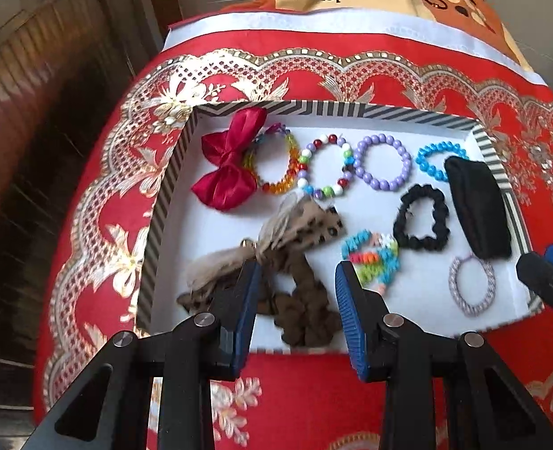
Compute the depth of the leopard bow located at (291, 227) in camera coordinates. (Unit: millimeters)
~205 millimeters
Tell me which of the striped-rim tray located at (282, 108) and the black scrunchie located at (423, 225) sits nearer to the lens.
the black scrunchie
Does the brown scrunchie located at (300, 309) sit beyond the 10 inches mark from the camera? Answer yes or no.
no
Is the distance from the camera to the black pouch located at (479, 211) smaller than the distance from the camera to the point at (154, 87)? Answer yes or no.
yes
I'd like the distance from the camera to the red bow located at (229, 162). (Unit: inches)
~9.5 inches
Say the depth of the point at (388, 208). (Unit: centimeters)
~23.6 centimeters
